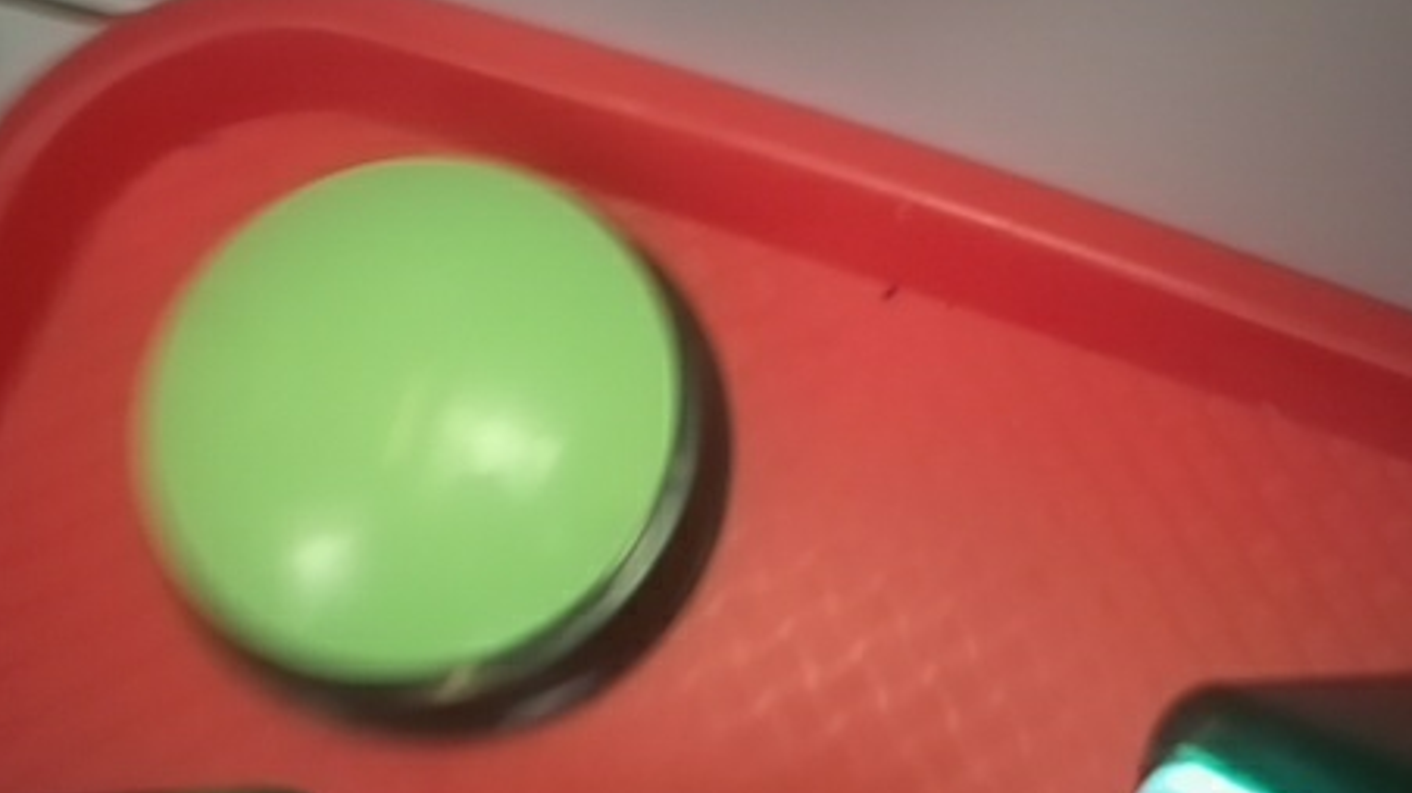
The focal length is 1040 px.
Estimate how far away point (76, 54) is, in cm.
16.0
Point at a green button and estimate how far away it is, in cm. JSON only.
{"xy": [413, 404], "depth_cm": 12.9}
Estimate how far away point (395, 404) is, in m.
0.129
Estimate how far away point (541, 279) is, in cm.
13.5
